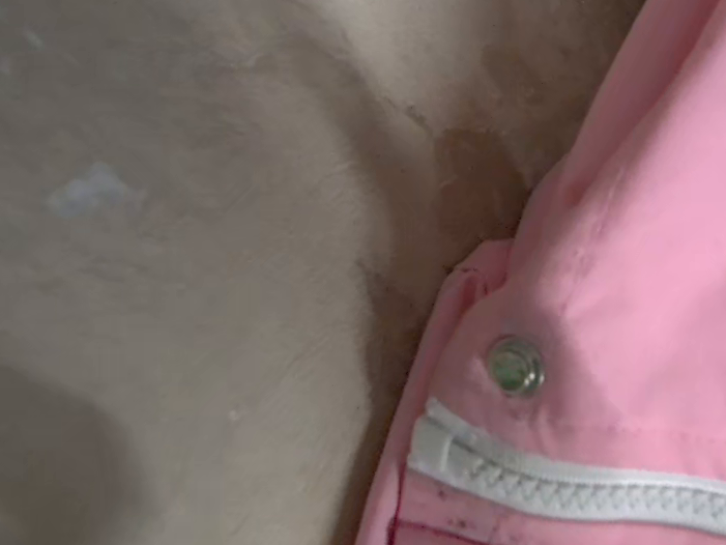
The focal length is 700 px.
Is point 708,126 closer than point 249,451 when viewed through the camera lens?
Yes

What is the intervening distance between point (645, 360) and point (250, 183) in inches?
3.02

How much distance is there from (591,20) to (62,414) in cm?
17.0

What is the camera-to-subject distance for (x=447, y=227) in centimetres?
16.1

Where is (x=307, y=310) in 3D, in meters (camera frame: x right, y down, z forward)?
(-0.009, 0.006, 0.135)

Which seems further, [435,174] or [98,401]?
[435,174]

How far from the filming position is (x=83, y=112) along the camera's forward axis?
0.106m

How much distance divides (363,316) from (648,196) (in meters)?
0.062

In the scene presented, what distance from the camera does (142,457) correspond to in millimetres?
117

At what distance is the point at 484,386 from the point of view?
0.432 ft

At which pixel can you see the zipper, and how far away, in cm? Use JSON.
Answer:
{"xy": [630, 492], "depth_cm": 12.5}

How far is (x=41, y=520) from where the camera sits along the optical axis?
108 millimetres

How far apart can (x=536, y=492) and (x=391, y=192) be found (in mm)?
64

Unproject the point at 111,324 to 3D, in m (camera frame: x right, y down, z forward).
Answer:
(-0.036, 0.007, 0.112)

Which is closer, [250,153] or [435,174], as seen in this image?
[250,153]

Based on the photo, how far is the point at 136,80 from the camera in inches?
4.36

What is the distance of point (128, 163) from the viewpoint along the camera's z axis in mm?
111

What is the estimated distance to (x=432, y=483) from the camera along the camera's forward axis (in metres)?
0.137
